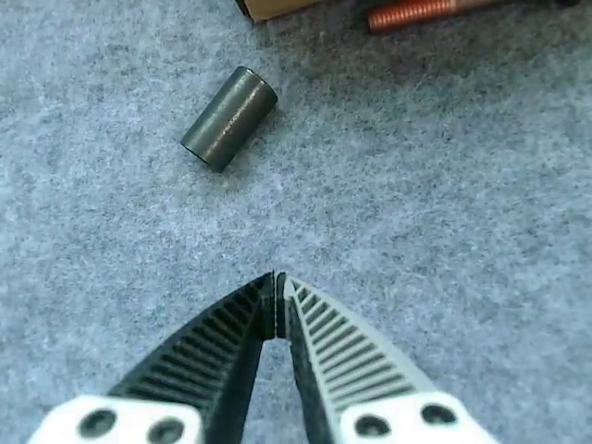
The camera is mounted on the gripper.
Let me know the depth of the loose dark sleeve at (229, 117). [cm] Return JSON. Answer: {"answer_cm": 13.8}
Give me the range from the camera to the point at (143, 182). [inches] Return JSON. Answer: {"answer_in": 6.1}
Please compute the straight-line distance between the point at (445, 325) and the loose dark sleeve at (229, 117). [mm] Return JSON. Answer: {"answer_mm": 97}
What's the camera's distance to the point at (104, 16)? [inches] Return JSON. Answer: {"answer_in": 6.6}
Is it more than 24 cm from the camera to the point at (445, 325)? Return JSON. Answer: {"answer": false}
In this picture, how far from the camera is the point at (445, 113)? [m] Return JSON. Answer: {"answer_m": 0.141}
